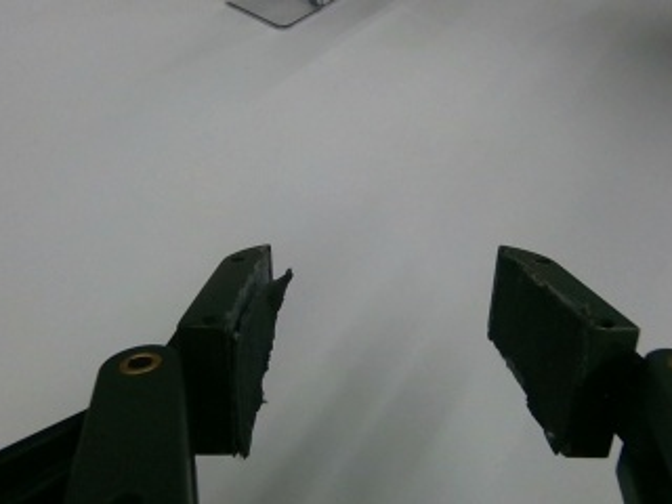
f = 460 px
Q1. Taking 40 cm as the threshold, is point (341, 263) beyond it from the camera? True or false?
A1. false

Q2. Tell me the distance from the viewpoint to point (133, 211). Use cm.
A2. roughly 21.8 cm

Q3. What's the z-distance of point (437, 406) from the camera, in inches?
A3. roughly 6.8 in

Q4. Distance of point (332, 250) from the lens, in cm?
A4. roughly 21.2 cm

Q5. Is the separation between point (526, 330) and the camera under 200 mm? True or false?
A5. true

